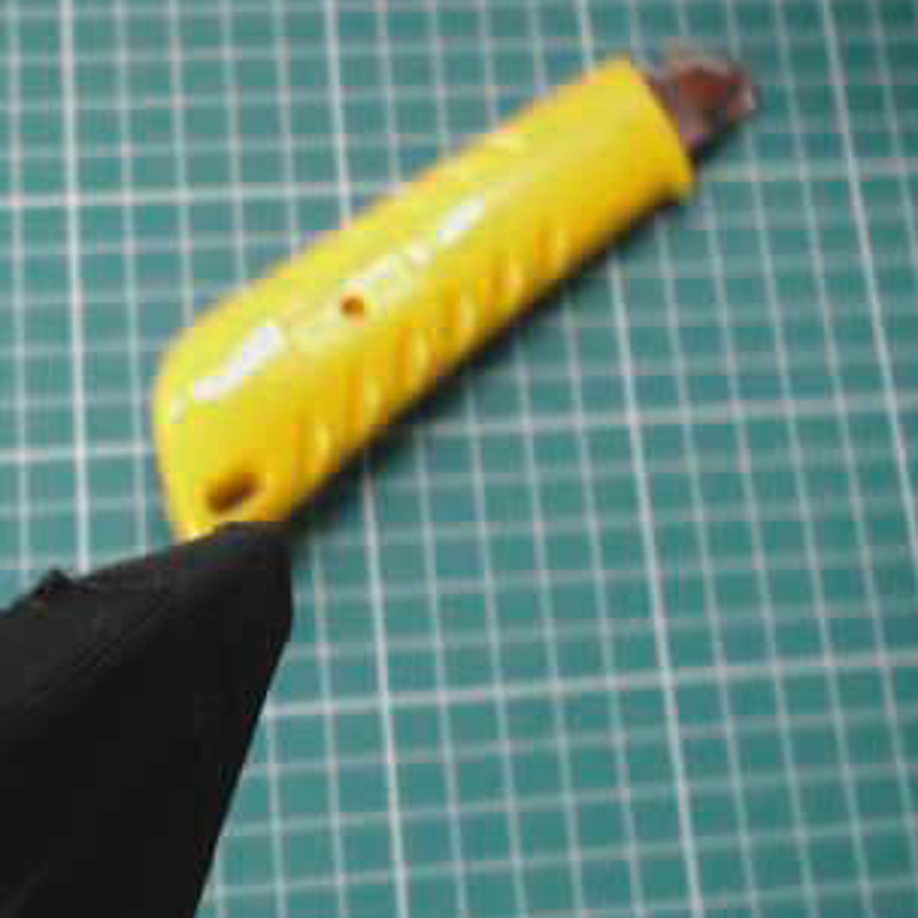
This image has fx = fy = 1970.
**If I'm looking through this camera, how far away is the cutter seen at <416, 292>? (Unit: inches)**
13.2 in from the camera.

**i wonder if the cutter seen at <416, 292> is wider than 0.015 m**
yes

